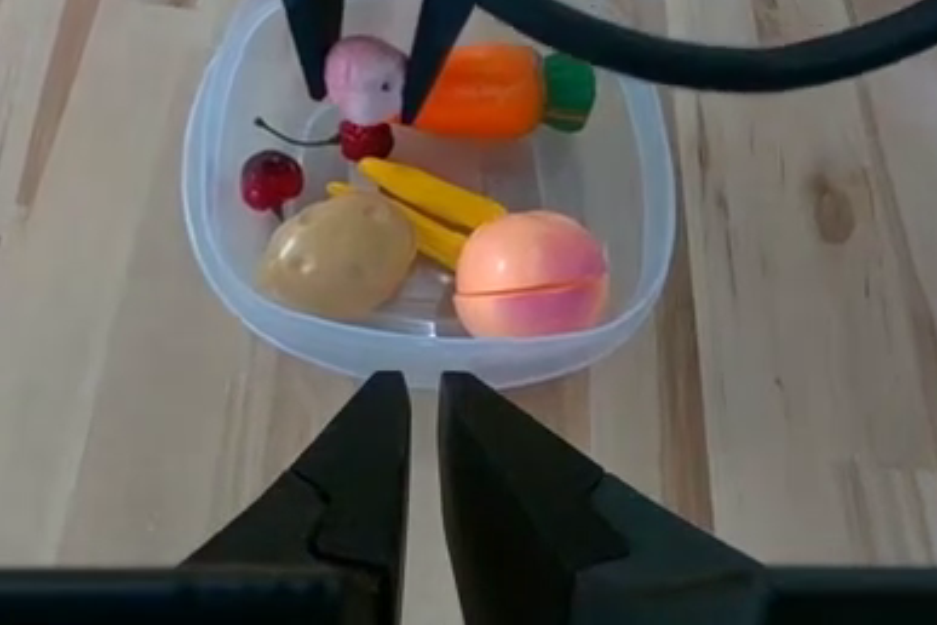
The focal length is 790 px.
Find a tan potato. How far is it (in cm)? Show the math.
Position in the image: (340, 255)
Edges: (311, 314), (370, 195)
Apparent size = sqrt((370 - 311)**2 + (314 - 195)**2) = 133 px
Physical size ~ 4.7 cm
Distance = focal length * physical size / apparent size = 790 * 4.7 / 133 = 27.9 cm
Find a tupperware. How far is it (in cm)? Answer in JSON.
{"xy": [596, 175], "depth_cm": 33.9}
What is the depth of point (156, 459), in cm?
27.5
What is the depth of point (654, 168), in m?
0.341
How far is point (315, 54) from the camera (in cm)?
26.3
